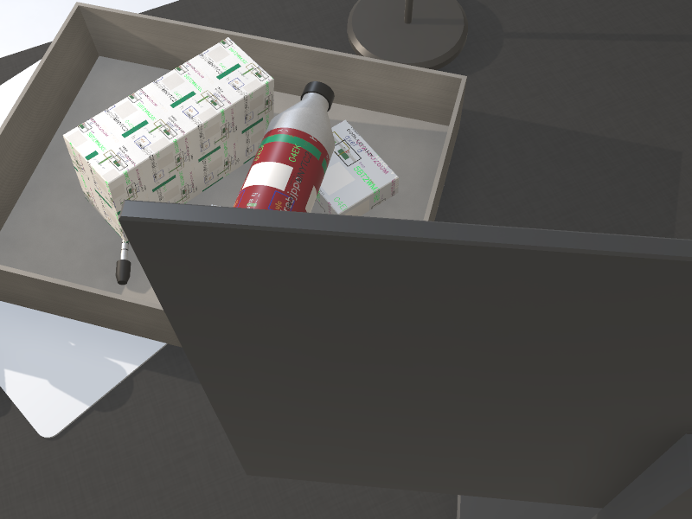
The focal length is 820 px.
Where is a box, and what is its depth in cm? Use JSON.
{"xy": [175, 133], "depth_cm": 69.5}
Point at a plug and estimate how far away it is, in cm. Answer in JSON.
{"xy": [123, 265], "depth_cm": 74.0}
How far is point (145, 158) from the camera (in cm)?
68.1
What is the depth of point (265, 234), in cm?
26.5
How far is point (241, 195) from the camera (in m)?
0.684
